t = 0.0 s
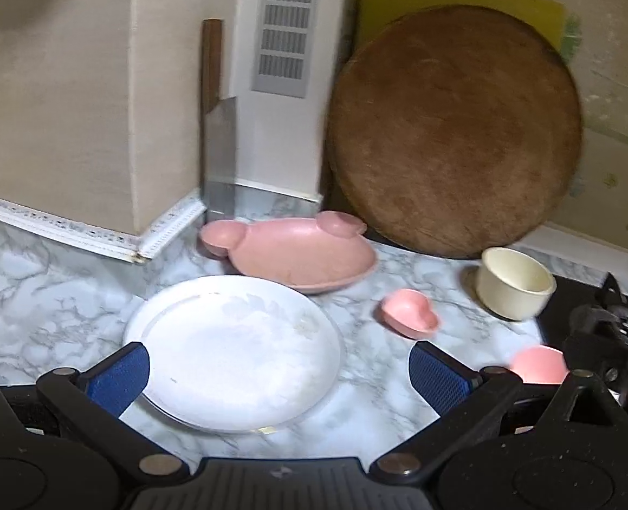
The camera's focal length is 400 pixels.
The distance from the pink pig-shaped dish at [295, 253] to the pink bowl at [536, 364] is 341 mm.
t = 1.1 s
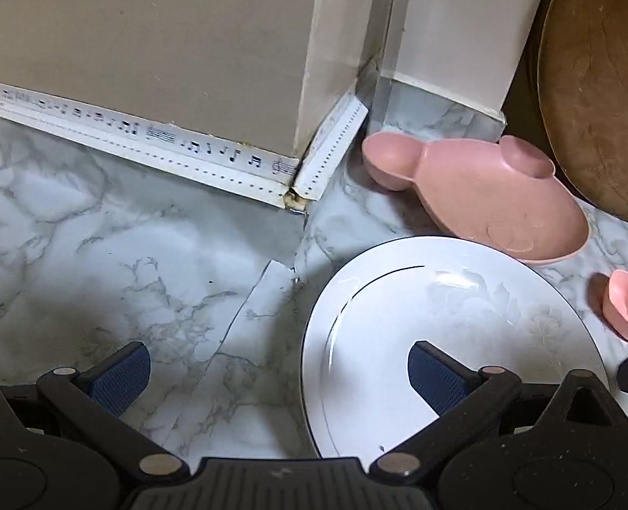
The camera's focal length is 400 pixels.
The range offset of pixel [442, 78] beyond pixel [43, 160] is 105 mm.
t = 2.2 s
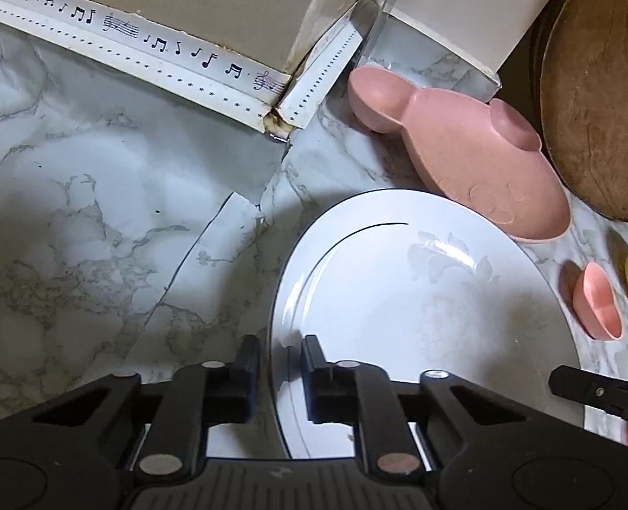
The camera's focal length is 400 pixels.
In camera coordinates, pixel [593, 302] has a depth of 314 mm.
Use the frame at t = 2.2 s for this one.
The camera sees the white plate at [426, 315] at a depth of 211 mm.
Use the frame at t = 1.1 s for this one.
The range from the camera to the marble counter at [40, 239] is 244 mm.
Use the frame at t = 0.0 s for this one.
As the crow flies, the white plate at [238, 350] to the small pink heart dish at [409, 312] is 212 mm.
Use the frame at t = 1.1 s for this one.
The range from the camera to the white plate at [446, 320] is 258 mm.
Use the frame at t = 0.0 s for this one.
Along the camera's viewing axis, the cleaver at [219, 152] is 522 mm out.
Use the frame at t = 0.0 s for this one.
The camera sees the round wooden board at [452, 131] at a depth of 505 mm.
